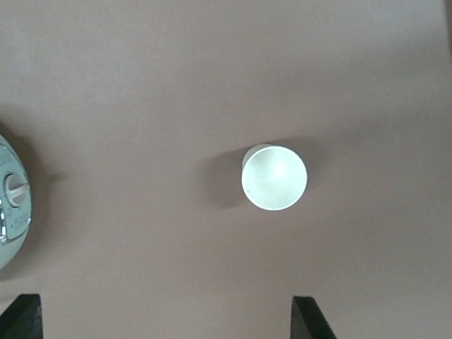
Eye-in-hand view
What's the vertical misalignment between the gripper heading and the cup, seen in the wrist cam in centimeters? Format: JSON Count down as positive.
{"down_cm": -1.0}
How far do I need to slide sideways to line up with the cup in centimeters? Format: JSON Count right as positive.
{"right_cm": 10.9}
How much reach is still needed along the approach axis to get level with the cup in centimeters? Format: JSON
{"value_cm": 35.2}
